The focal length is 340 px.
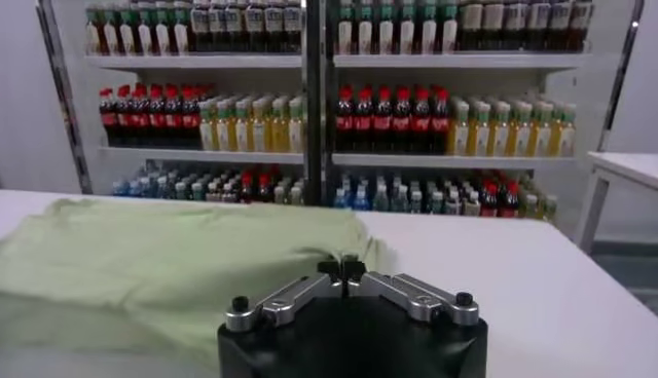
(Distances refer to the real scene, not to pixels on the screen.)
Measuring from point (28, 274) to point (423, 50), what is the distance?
123.9 cm

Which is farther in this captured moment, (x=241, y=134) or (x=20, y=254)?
(x=241, y=134)

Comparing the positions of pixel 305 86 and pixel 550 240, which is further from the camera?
pixel 305 86

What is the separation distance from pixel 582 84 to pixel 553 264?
1.095m

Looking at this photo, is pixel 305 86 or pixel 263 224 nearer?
pixel 263 224

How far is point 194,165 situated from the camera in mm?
1649

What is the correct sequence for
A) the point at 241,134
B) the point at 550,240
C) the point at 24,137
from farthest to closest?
the point at 24,137 > the point at 241,134 > the point at 550,240

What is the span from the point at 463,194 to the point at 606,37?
0.688 m

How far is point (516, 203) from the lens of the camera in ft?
4.251

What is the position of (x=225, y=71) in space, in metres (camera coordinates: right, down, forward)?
(-0.488, -0.571, 1.559)

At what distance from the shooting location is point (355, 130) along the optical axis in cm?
131.0

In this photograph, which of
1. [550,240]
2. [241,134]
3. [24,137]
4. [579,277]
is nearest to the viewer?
[579,277]

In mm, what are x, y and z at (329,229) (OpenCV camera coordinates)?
(-3, 54, 538)

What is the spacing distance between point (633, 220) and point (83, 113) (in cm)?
330.4

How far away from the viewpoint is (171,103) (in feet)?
4.444

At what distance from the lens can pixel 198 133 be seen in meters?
1.385

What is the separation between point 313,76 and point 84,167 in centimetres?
102.7

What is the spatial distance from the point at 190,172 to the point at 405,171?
1.005 metres

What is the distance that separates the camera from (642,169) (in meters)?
0.904

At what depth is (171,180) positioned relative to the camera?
1.493 metres

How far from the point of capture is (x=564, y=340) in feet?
1.112

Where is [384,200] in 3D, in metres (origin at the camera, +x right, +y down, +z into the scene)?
(0.209, 0.023, 1.355)

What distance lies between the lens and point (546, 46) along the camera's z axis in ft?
3.877
